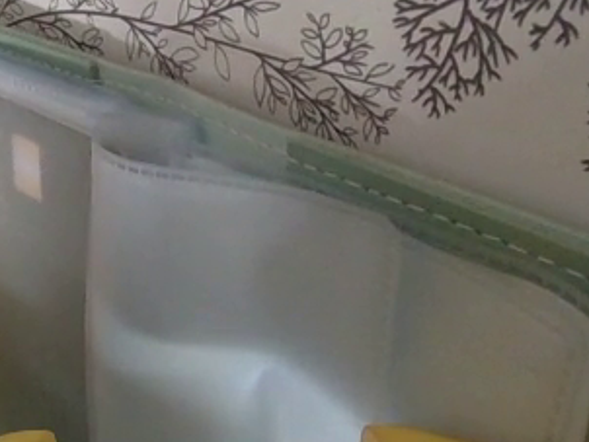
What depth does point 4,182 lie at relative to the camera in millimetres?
137

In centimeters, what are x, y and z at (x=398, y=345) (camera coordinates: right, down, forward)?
(1.2, 1.4, 9.2)

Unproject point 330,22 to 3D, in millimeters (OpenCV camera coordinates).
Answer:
(4, -25, 95)

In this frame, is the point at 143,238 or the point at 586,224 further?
the point at 143,238

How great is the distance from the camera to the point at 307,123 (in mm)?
102

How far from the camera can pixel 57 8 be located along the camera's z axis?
0.134 m

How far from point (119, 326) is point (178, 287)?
0.58 inches

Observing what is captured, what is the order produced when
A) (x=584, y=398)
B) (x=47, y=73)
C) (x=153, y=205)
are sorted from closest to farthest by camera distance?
(x=584, y=398) < (x=153, y=205) < (x=47, y=73)

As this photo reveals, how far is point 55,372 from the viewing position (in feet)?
0.473

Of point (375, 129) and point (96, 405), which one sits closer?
point (375, 129)

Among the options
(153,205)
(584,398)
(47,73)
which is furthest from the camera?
(47,73)

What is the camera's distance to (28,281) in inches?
5.58

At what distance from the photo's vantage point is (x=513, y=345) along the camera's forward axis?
83mm

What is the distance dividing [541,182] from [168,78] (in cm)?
6.0

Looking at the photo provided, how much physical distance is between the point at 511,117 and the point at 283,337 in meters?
0.040

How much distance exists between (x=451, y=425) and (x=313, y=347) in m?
0.019

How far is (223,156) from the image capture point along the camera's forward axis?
4.17 inches

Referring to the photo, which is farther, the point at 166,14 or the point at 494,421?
the point at 166,14

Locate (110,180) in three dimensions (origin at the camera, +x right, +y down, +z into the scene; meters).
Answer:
(-0.027, -0.006, 0.107)

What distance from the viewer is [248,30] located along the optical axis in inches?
4.12

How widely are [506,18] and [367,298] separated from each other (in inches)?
1.39

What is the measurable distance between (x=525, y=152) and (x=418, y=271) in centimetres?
1.7

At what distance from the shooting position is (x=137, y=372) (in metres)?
0.117
